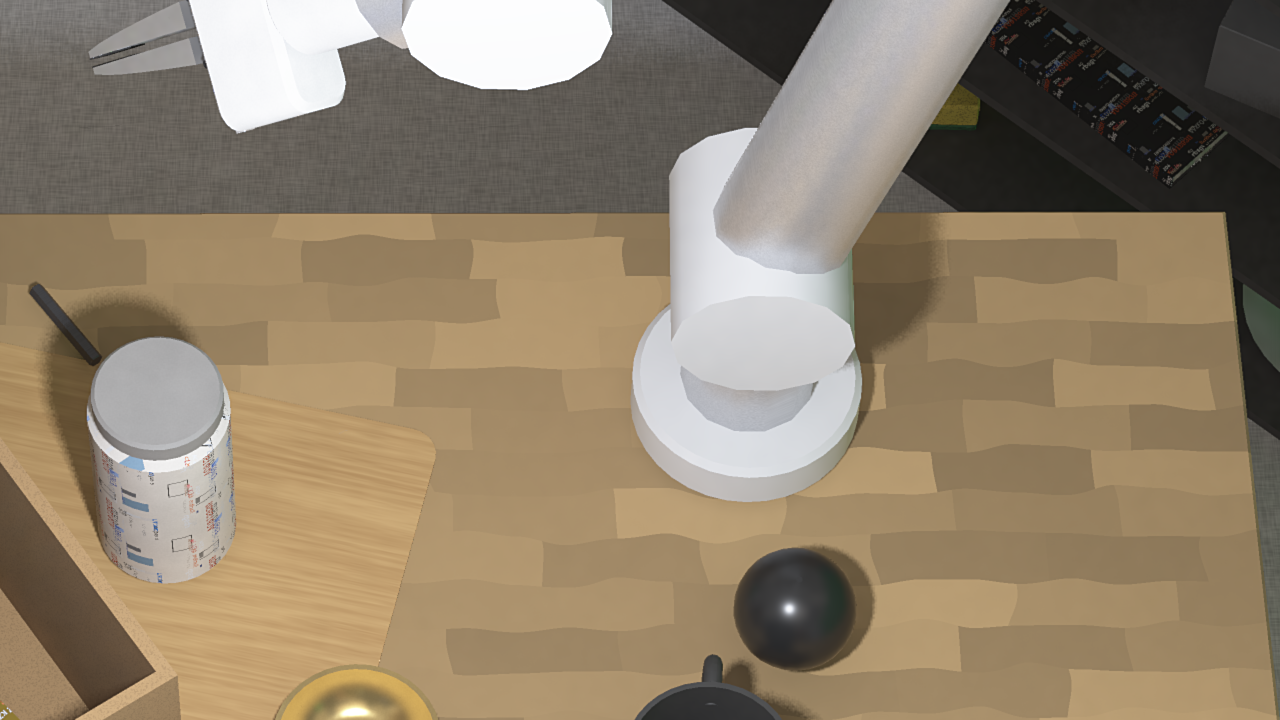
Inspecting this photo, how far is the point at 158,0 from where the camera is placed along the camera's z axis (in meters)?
3.811

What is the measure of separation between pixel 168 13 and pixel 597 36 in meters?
0.248

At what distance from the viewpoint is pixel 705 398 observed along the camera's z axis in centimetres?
275.0

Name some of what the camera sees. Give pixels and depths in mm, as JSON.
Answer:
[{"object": "jar", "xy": [162, 460], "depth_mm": 2624}]

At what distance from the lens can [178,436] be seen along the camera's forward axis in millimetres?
2614

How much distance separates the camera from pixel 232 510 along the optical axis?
2.720 metres

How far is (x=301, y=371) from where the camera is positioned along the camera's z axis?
281.1cm

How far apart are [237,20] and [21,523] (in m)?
0.329

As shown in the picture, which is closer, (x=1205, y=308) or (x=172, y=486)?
(x=172, y=486)

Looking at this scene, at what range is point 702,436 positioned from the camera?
276.0 cm

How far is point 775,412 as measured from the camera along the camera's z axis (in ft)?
9.024

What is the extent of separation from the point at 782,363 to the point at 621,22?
3.873 ft

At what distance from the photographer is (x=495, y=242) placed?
286.1 cm

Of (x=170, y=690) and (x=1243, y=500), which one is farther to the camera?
(x=1243, y=500)

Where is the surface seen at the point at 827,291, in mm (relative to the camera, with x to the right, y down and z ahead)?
(98, -36, 2628)

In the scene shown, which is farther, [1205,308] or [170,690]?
[1205,308]

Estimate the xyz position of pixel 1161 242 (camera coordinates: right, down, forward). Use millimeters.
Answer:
(300, -68, 2881)

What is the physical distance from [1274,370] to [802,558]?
3.461 ft
